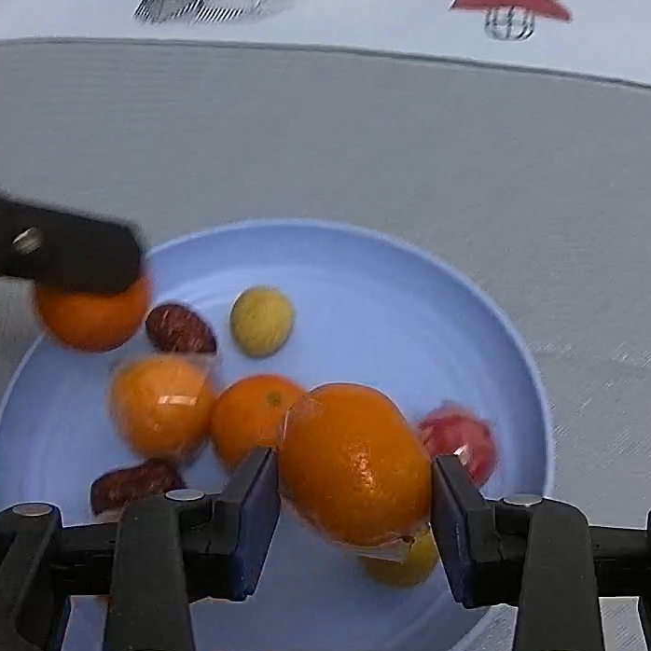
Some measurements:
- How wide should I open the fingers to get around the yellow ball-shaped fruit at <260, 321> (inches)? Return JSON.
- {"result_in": 1.0}
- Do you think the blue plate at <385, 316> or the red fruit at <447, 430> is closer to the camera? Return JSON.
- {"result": "red fruit"}
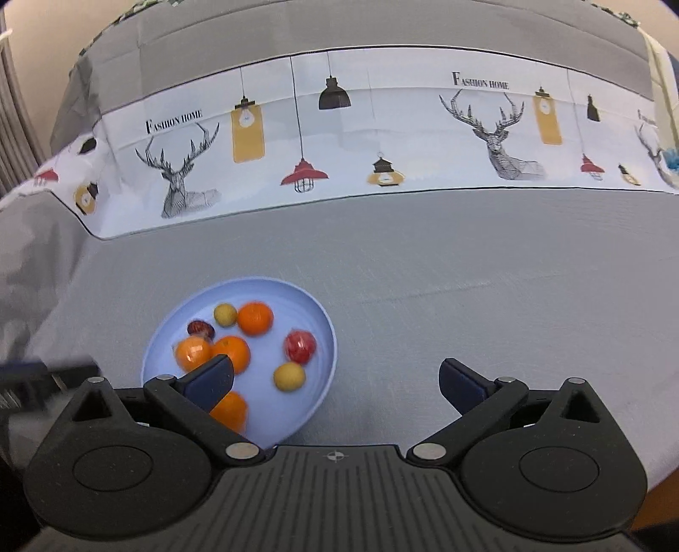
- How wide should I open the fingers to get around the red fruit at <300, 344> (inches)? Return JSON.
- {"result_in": 1.1}
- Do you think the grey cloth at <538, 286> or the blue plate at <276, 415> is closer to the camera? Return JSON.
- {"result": "blue plate"}
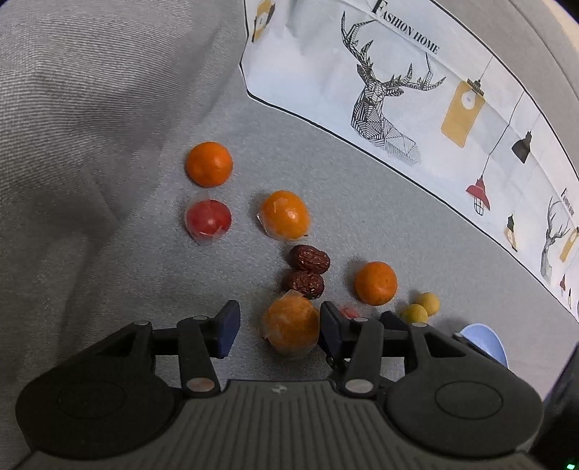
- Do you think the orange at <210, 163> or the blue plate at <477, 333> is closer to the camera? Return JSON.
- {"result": "orange"}
